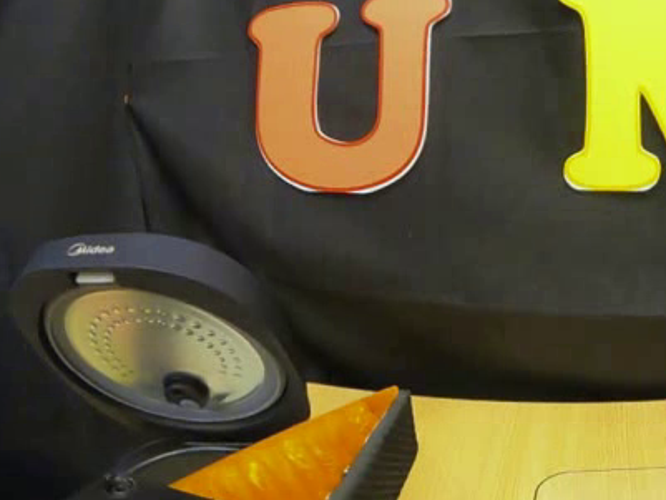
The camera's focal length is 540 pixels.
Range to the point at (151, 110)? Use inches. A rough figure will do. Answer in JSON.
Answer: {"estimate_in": 34}
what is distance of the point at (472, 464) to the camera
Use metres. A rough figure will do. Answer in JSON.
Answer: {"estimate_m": 0.57}
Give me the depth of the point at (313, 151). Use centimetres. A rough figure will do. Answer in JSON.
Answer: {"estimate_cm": 72}
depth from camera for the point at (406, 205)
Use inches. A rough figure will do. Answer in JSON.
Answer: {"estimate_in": 26}
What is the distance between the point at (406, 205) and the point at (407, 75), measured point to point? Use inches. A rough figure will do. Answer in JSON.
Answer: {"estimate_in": 7}
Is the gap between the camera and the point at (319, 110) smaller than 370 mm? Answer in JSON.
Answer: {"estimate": false}
